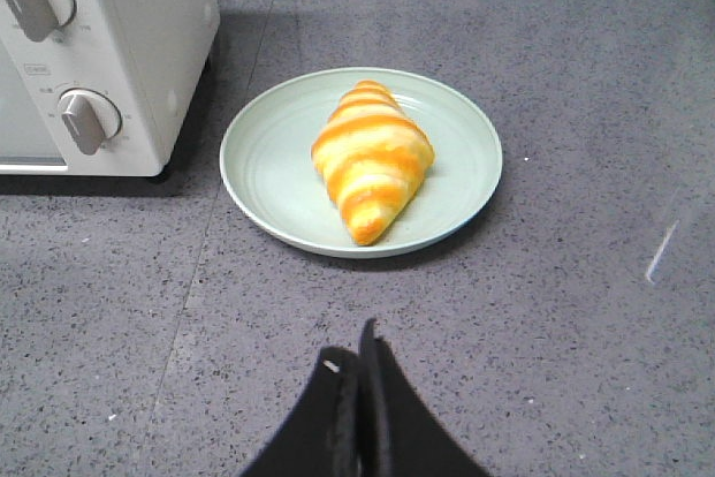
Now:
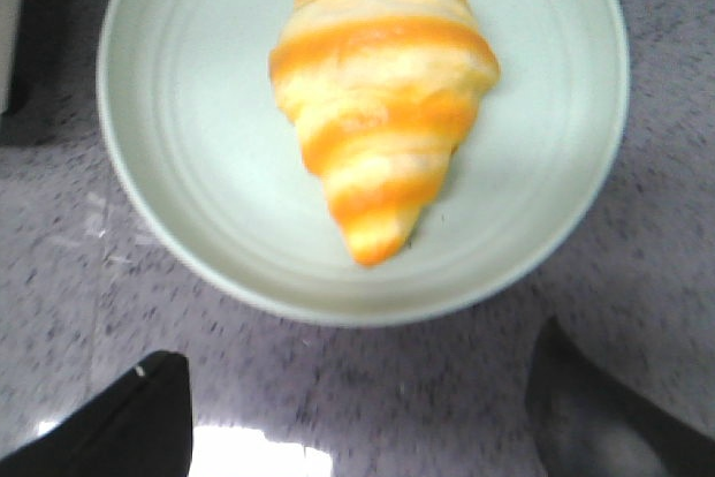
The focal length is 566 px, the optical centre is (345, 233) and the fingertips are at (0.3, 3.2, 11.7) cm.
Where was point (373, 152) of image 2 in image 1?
[366, 173]
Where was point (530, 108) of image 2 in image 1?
[455, 181]
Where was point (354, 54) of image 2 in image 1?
[356, 130]
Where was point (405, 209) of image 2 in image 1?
[383, 203]
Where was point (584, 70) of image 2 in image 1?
[481, 160]
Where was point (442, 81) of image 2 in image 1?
[402, 142]
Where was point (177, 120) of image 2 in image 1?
[255, 184]
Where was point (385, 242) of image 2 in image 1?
[371, 220]
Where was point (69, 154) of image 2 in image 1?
[189, 201]
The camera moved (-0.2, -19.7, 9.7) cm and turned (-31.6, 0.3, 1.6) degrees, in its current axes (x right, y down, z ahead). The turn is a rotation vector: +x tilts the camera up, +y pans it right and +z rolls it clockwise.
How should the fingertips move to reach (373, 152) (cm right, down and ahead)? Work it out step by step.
Match in image 1: (366, 173)
Lens distortion: small
With the camera's turn undone = (366, 173) rotated by (31.6, -0.3, -1.6) degrees = (361, -204)
Parallax in y = -204 - 152 = -356 px
Pixels from centre = -204 - 233 = -437 px
Depth = (focal length * move down - pixels from centre * move ahead) / parallax = (566 * (-19.7) - (-437) * 9.7) / (-356) = (-11150.2 - (-4238.9)) / (-356) = -6911.3 / (-356) = 19.4 cm
Right of the camera = (x - centre x) * depth / focal length = (373 - 345) * 19.4 / 566 = 1.0 cm
Down from the camera = (y - centre y) * depth / focal length = (152 - 233) * 19.4 / 566 = -2.8 cm
Offset = (right, down, depth) - fingertips = (1.0, -2.8, 19.4) - (0.3, 3.2, 11.7) = (0.7, -6.0, 7.7) cm
Between the fingers? no
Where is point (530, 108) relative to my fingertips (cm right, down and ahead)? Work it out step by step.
Match in image 1: (455, 181)
Lens distortion: small
With the camera's turn undone = (455, 181) rotated by (31.6, -0.3, -1.6) degrees = (471, -195)
Parallax in y = -195 - 108 = -303 px
Pixels from centre = -195 - 233 = -428 px
Depth = (focal length * move down - pixels from centre * move ahead) / parallax = (566 * (-19.7) - (-428) * 9.7) / (-303) = (-11150.2 - (-4151.6)) / (-303) = -6998.6 / (-303) = 23.1 cm
Right of the camera = (x - centre x) * depth / focal length = (530 - 345) * 23.1 / 566 = 7.6 cm
Down from the camera = (y - centre y) * depth / focal length = (108 - 233) * 23.1 / 566 = -5.1 cm
Offset = (right, down, depth) - fingertips = (7.6, -5.1, 23.1) - (0.3, 3.2, 11.7) = (7.3, -8.3, 11.4) cm
Between the fingers? no
